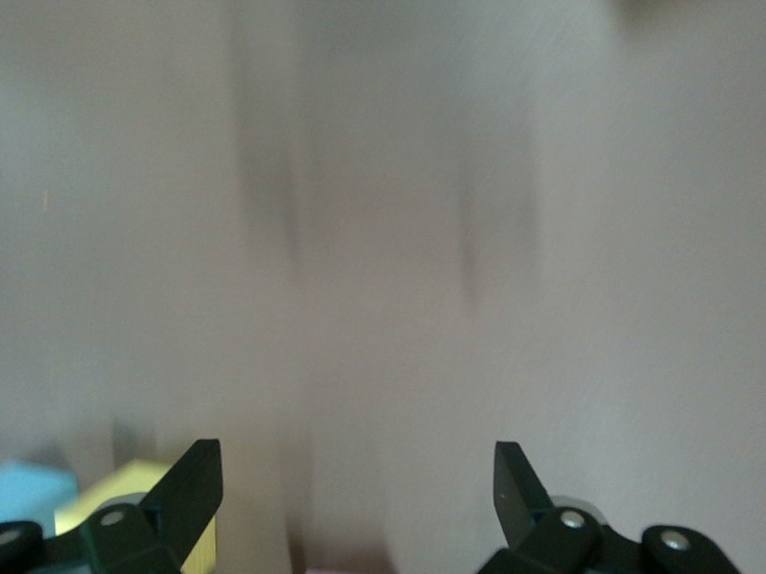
Would moving the gripper 0.2 m in its pointing direction leave it still before the yellow block near (139, 475)? Nope.
Along the tool's pointing axis, how far past the tip is the light blue block near (32, 489)? 0.136 m from the fingertips.
To point the jaws dead-on at the light blue block near (32, 489), how much should they move horizontally and vertically in the gripper's frame? Shift 0.226 m left and 0.082 m down.
Please report the up or down distance, in the wrist camera image, between the gripper's pointing line and the yellow block near (139, 475). Target offset 0.067 m down.
teleop check: sideways distance from claw to the yellow block near (139, 475)? Roughly 0.149 m left for the yellow block near (139, 475).
